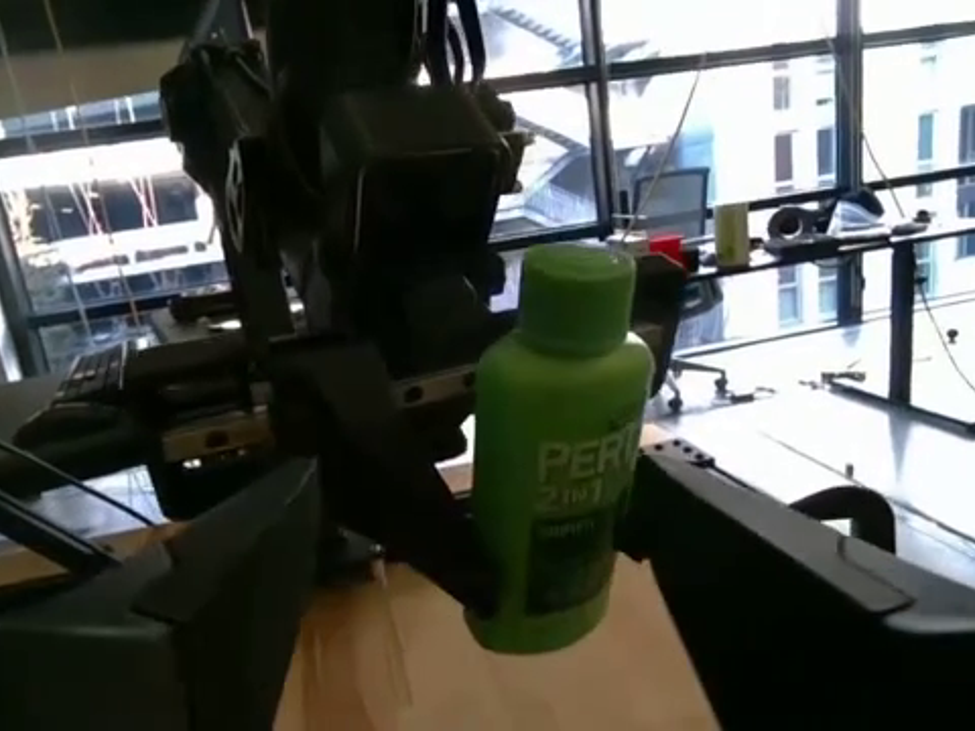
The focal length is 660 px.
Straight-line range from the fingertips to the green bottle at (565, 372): 2.9 cm.
